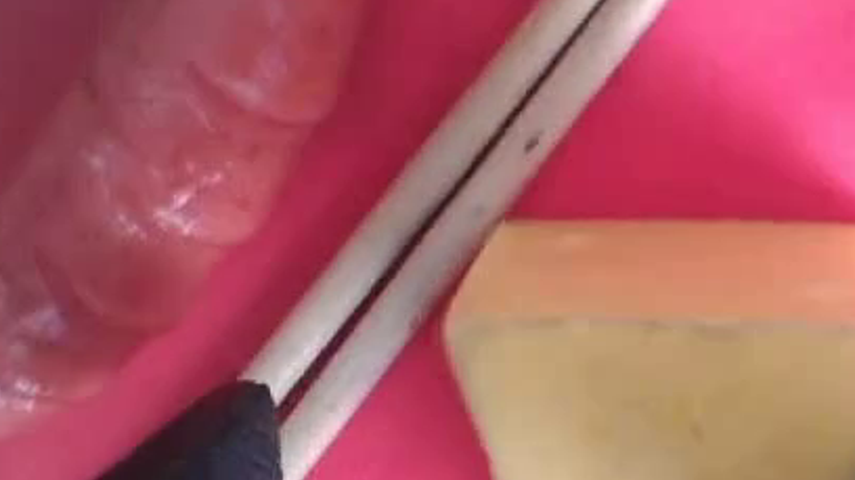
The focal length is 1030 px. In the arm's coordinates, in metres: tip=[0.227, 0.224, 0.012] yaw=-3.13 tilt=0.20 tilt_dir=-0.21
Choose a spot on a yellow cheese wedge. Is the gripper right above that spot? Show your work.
Yellow cheese wedge: pixel (690, 390)
Where the gripper would land: (563, 445)
Gap right in the image: about 0.015 m
Gap up in the image: about 0.015 m
Image right, in the arm's axes = (cos(yaw), sin(yaw)) = (cos(-3.13), sin(-3.13)) = (-1.000, -0.012)
Image up, in the arm's axes = (-sin(yaw), cos(yaw)) = (0.012, -1.000)
Move = gap right * image right + gap up * image up = 0.015 * (-1.000, -0.012) + 0.015 * (0.012, -1.000) = (-0.015, -0.015) m
Target = tip + move = (0.227, 0.224) + (-0.015, -0.015) = (0.212, 0.209) m
Length of the move = sqrt((-0.015)^2 + (-0.015)^2) = 0.021 m
Lined up (within 0.02 m)? 0.021 >= 0.02, so no
